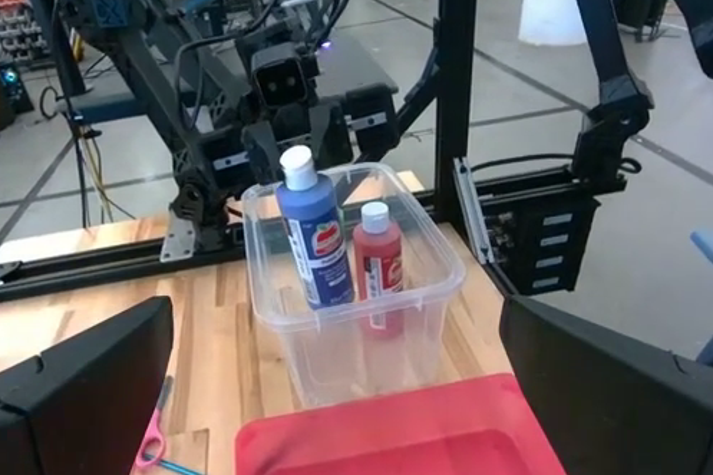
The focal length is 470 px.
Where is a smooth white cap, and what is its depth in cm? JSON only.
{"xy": [299, 170], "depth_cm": 36.2}
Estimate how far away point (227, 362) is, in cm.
54.7
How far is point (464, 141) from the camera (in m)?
0.641
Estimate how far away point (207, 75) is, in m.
0.542
